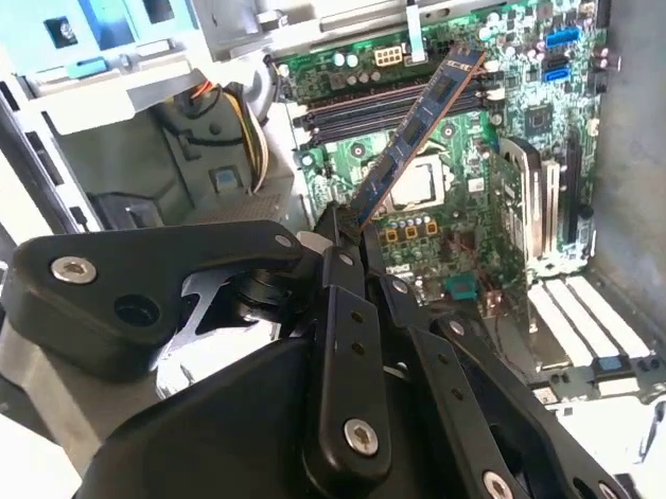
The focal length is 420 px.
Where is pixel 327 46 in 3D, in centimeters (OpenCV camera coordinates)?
(-0.4, -15.6, 31.9)

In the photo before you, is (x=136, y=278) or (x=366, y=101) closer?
(x=136, y=278)

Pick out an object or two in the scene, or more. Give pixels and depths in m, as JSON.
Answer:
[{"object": "ram", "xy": [420, 129], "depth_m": 0.142}, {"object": "green motherboard", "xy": [462, 225], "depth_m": 0.384}]

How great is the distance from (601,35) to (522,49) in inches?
2.25

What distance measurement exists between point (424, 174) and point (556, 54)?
5.11 inches

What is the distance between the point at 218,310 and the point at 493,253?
0.346 meters

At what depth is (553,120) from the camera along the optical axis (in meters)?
0.335

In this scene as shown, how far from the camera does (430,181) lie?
0.360 meters

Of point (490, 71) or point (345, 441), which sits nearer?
point (345, 441)

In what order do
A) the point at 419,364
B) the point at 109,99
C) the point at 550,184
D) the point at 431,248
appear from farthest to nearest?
the point at 431,248 > the point at 550,184 > the point at 109,99 > the point at 419,364

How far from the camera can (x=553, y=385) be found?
11.62 inches

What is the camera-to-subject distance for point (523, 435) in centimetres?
8.6

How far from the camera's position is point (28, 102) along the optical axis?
19.0 cm

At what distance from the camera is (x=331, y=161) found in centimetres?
35.5

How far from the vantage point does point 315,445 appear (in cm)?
6.0

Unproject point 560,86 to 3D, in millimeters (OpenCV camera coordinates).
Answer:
(177, -127, 323)

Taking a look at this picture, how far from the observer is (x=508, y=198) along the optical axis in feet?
1.054

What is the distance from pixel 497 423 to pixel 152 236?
8.4cm
